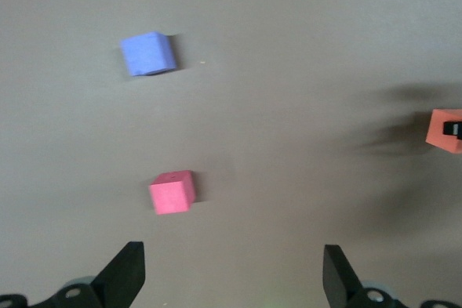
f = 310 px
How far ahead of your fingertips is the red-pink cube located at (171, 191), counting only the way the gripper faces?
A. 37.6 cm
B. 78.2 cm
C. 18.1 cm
A.
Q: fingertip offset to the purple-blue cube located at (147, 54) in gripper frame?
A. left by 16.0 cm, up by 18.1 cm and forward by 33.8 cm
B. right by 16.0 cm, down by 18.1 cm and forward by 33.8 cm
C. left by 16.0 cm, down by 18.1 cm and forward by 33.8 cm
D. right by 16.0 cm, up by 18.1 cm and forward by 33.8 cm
A.
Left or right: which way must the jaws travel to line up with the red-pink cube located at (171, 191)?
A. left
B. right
A.
